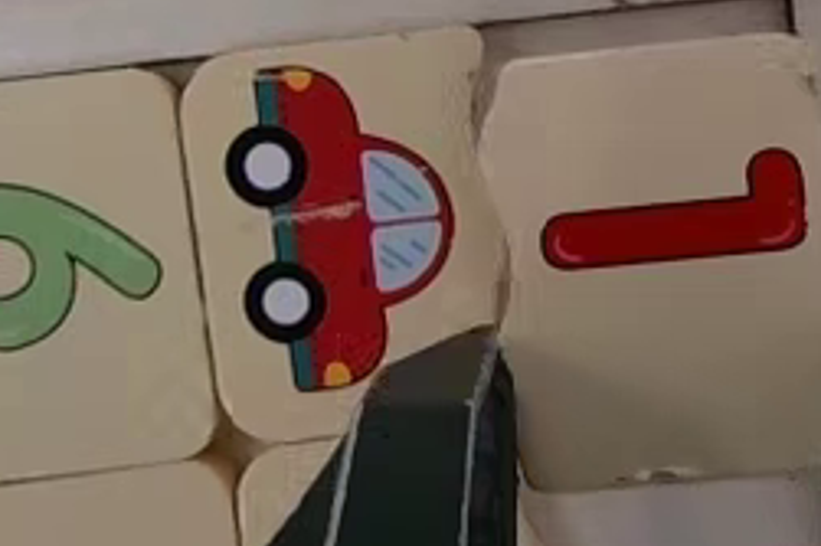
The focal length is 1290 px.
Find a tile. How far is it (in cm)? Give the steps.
Pixel: (27, 197)
Edges: (11, 84), (65, 472)
Span in pixels = sqrt((65 - 11)**2 + (472 - 84)**2) = 392 px
Actual span ~ 3.5 cm
Depth = focal length * actual span / span in pixels = 1290 * 3.5 / 392 = 11.5 cm
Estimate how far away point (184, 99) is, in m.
0.11
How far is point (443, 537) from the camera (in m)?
0.07
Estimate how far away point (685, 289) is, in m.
0.10
